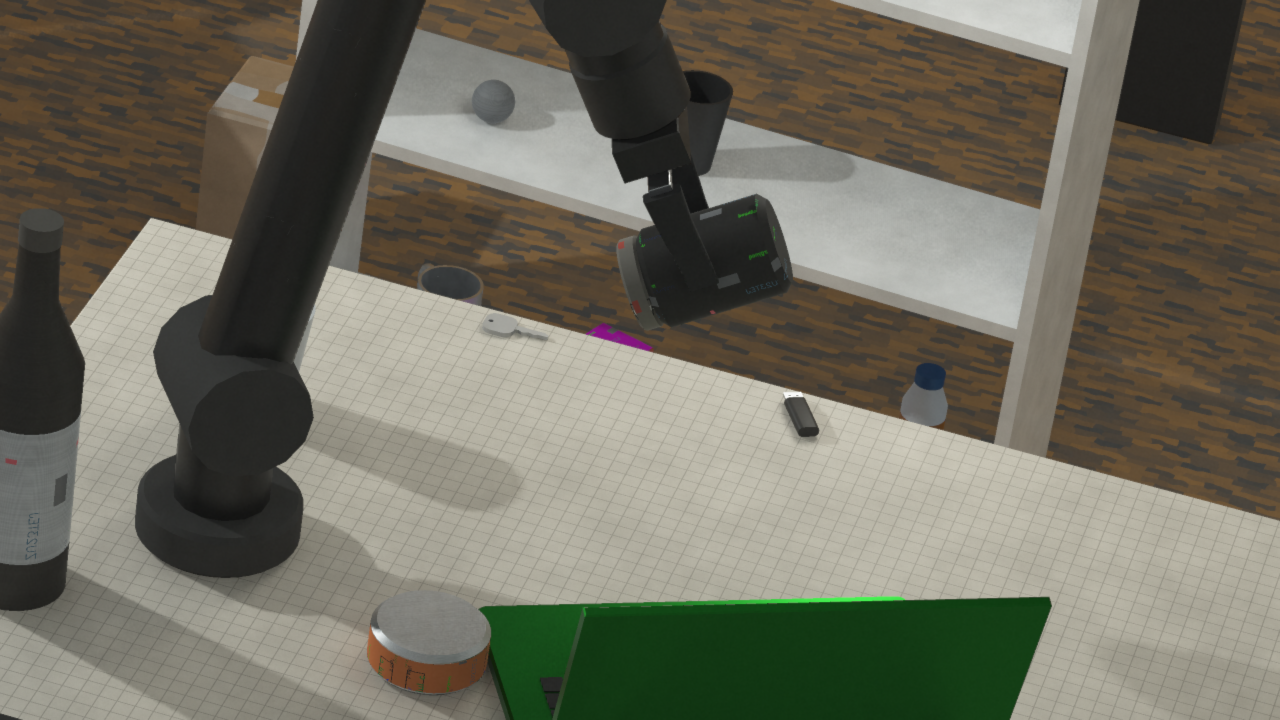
> Wider than 0.19 feet? I mean the can at (x=428, y=642).
yes
> What's the distance to the can at (x=428, y=642) from the camera position? Reply in plain English.
Approximately 12.6 feet.
> Distance of the bottle at (x=37, y=421) from the lens? Reply in plain English.
Its depth is about 12.4 feet.
